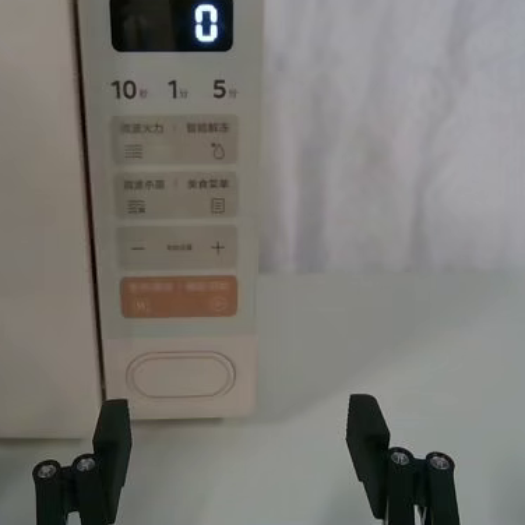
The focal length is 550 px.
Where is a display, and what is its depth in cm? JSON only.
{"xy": [150, 21], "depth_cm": 23.4}
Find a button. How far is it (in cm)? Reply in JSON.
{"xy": [155, 374], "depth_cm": 29.2}
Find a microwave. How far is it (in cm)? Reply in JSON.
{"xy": [13, 119], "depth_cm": 24.7}
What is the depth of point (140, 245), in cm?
26.7
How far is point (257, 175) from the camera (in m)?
0.259
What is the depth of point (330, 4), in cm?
52.8
